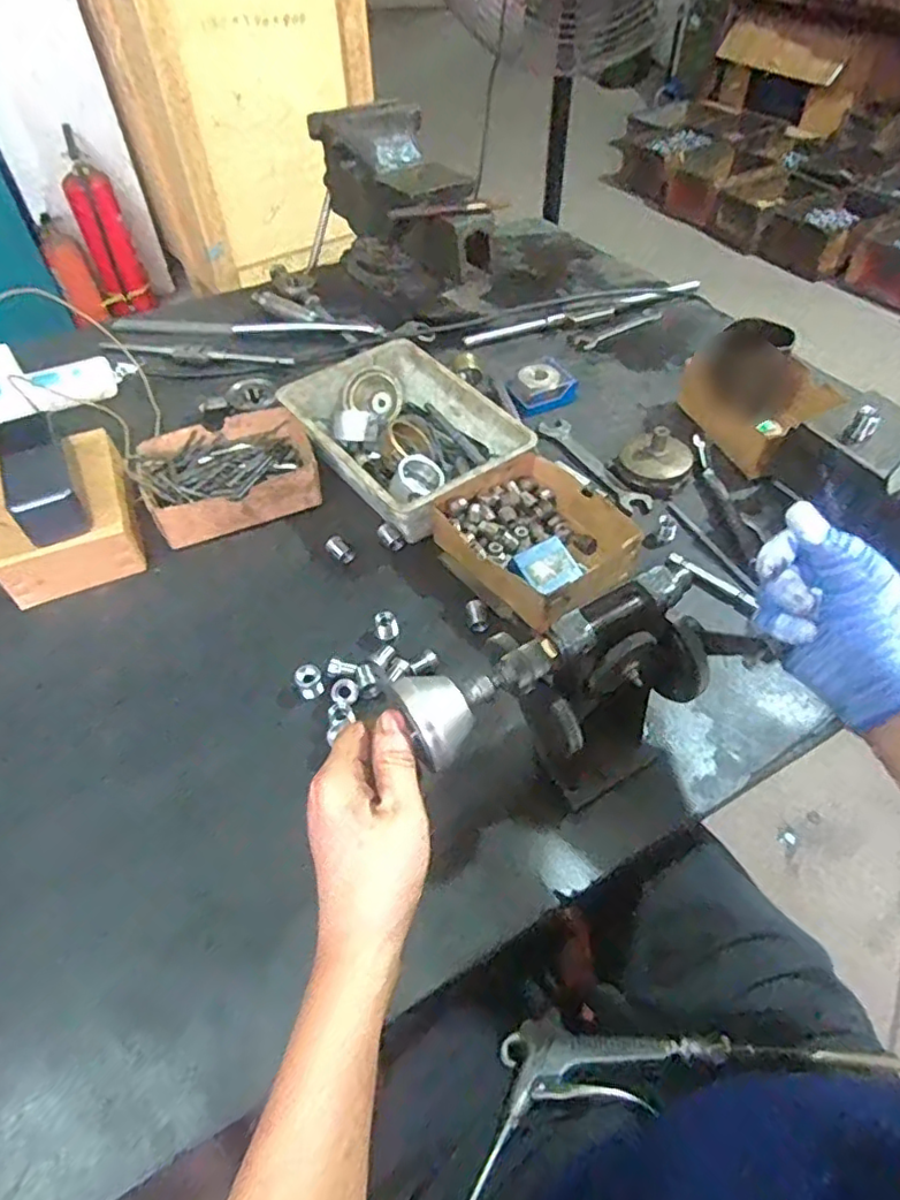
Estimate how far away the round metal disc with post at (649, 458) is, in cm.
70.7
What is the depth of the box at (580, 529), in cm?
63.3
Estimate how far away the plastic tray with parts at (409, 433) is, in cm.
70.8
